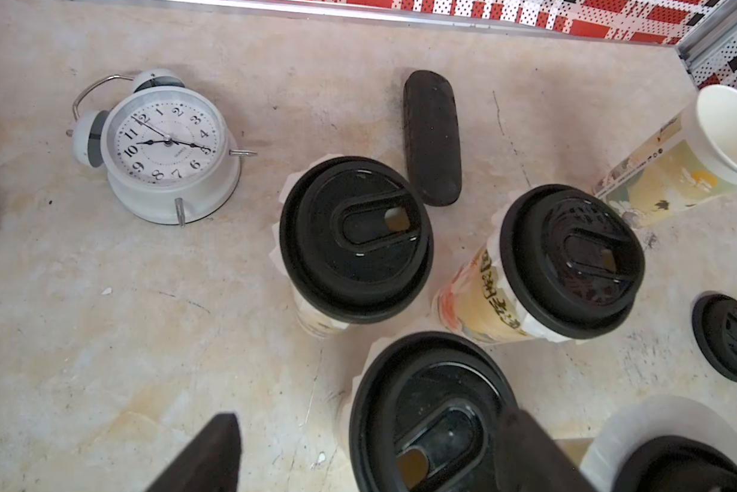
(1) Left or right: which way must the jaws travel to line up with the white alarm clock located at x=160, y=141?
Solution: left
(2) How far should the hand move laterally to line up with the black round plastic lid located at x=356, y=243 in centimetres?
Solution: left by 0.6 cm
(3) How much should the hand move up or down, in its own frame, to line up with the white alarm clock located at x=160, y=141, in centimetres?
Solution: down by 2.9 cm
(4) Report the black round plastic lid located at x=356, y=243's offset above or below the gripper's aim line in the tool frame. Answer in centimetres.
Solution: down by 2.5 cm
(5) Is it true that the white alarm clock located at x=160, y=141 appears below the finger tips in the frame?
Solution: no
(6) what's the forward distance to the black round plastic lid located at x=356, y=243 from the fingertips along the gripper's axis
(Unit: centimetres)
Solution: 11.8 cm
